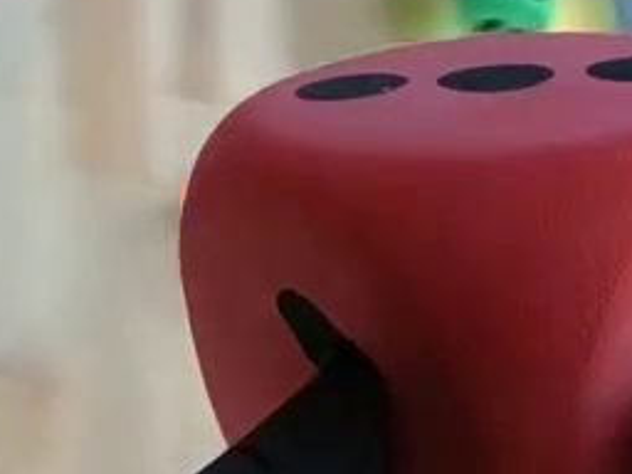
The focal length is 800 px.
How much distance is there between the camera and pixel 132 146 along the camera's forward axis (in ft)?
1.32

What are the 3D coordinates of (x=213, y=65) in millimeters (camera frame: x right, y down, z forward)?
(-53, -92, 449)

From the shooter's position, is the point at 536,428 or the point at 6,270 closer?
the point at 536,428

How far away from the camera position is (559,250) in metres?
0.07

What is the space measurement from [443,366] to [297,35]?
43.5cm

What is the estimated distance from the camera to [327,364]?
9.9 centimetres

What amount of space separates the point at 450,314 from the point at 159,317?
1.029 feet

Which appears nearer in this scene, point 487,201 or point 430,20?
point 487,201

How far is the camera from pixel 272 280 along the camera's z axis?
10.0 cm

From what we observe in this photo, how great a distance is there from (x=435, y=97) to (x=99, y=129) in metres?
0.32

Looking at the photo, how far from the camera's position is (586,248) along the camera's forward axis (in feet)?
0.25

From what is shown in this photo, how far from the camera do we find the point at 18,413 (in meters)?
0.33

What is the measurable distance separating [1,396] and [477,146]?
0.29 m

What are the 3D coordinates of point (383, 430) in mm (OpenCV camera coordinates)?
(8, 21, 88)

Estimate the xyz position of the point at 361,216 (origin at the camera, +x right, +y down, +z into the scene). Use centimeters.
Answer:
(0.5, -0.2, 8.4)

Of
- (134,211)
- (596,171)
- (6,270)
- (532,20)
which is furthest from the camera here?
(532,20)

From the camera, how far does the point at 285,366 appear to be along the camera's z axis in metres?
0.10

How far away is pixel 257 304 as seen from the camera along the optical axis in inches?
4.17

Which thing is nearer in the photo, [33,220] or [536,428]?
[536,428]

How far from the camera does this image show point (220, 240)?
0.11 metres

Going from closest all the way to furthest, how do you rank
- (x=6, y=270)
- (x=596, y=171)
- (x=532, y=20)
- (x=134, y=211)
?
(x=596, y=171) < (x=6, y=270) < (x=134, y=211) < (x=532, y=20)

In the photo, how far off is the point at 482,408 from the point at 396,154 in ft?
0.09
